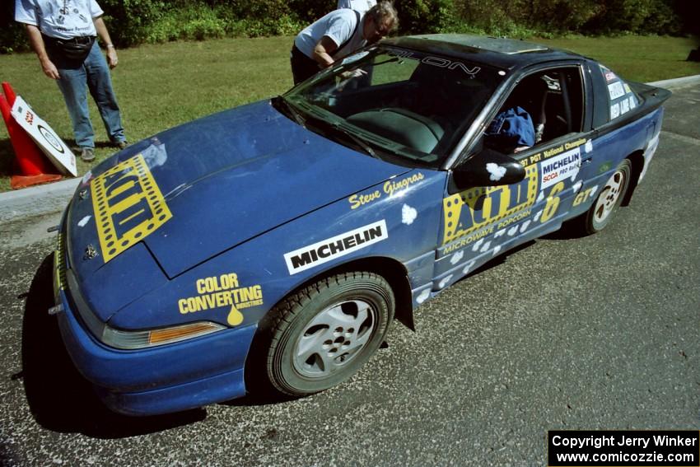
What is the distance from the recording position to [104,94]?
4.25m

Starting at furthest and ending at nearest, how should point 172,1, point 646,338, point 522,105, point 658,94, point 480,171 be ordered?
1. point 172,1
2. point 658,94
3. point 522,105
4. point 646,338
5. point 480,171

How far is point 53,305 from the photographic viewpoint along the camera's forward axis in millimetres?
2561

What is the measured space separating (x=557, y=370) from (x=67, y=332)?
91.1 inches

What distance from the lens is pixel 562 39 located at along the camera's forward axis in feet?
50.1

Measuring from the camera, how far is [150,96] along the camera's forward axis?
248 inches

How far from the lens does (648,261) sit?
3365 mm

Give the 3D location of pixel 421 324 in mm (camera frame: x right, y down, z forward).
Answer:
(422, 542, 2666)

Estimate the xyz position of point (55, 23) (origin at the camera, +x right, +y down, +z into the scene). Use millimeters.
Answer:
(-2457, -1752, 3752)

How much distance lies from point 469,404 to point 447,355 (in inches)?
12.8

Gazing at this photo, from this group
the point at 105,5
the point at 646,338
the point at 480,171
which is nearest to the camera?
the point at 480,171

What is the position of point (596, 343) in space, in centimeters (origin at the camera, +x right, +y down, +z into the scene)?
(142, 63, 258)

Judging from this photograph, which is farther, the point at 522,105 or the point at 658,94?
the point at 658,94

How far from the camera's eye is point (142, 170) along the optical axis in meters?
2.31

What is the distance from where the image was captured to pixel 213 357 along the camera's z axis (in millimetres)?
1729

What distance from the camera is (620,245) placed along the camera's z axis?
140 inches

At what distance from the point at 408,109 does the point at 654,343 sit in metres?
1.97

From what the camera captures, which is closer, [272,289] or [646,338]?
[272,289]

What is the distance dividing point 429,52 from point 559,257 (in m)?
1.79

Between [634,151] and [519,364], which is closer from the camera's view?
[519,364]

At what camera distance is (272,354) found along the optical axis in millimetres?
1882

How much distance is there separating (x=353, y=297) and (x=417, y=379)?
62 centimetres

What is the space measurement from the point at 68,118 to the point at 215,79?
2731 mm
